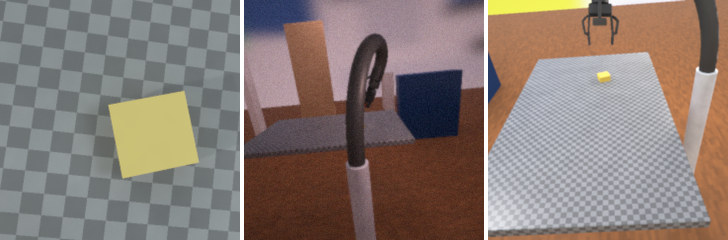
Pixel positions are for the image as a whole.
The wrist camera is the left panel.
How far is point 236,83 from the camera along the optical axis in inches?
9.11

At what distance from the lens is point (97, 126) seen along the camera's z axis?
0.780 feet

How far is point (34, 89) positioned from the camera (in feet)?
0.803

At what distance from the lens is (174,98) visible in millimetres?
210

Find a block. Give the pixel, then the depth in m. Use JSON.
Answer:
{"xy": [153, 133], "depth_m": 0.209}

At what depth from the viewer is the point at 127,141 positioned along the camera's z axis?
21.0 centimetres

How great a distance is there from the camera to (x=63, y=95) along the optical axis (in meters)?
0.242
